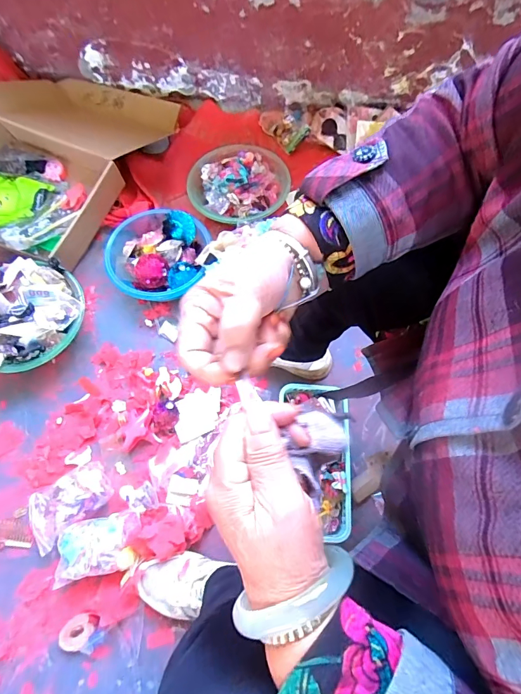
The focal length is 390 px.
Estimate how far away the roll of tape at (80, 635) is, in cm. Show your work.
Endpoints: (89, 613), (64, 652)
Physical size ≈ 7.2 cm
Apparent size = √((89 - 64)² + (652 - 613)²) = 46 px
Depth = focal length · physical size / apparent size = 390 · 7.2 / 46 = 61.0 cm
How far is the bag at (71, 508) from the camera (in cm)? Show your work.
Endpoints: (32, 532), (104, 469)
Physical size ≈ 16.7 cm
Apparent size = √((104 - 32)² + (532 - 469)²) = 96 px
Depth = focal length · physical size / apparent size = 390 · 16.7 / 96 = 67.8 cm
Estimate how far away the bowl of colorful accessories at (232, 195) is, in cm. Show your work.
Endpoints: (186, 184), (291, 184)
Physical size ≈ 25.0 cm
Apparent size = 291 - 186 = 105 px
Depth = focal length · physical size / apparent size = 390 · 25.0 / 105 = 92.9 cm
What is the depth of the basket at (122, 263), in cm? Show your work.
Endpoints: (107, 241), (211, 240)
Physical size ≈ 22.8 cm
Apparent size = √((211 - 107)² + (241 - 240)²) = 104 px
Depth = focal length · physical size / apparent size = 390 · 22.8 / 104 = 85.5 cm
